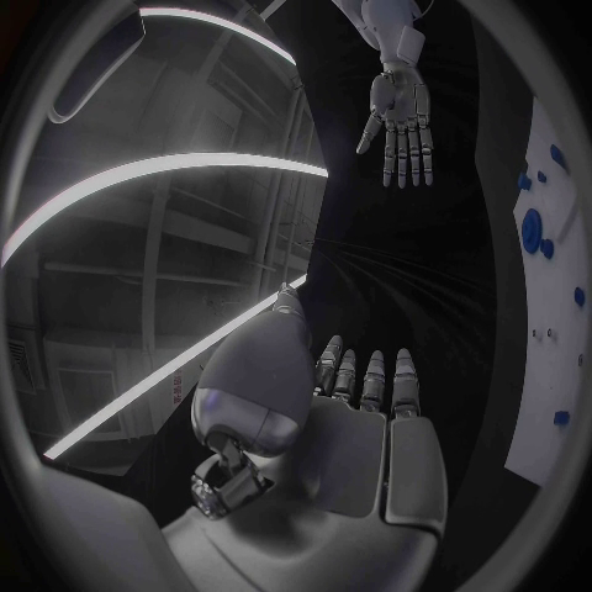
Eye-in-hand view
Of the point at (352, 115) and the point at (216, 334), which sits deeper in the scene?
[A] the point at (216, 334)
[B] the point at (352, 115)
A
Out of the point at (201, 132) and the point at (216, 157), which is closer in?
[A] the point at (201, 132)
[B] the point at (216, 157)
B
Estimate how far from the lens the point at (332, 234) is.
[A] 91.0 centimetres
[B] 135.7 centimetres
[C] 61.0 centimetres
B
